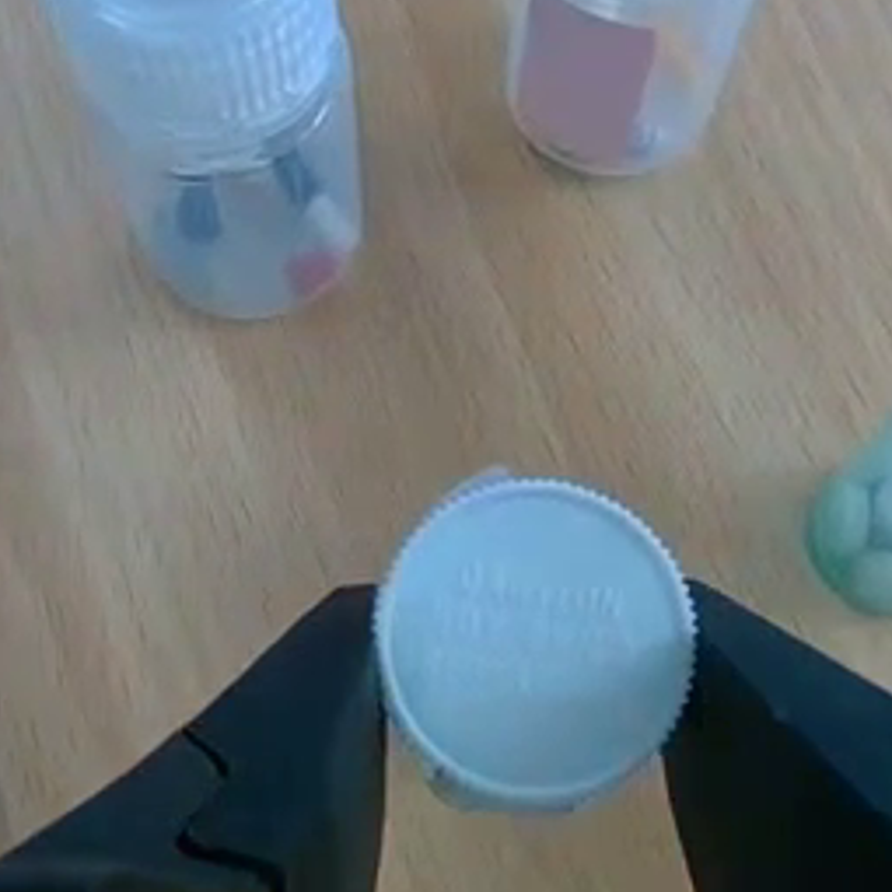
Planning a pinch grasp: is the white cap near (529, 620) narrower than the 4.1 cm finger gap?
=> Yep
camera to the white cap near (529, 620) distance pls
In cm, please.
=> Its depth is about 9.1 cm.
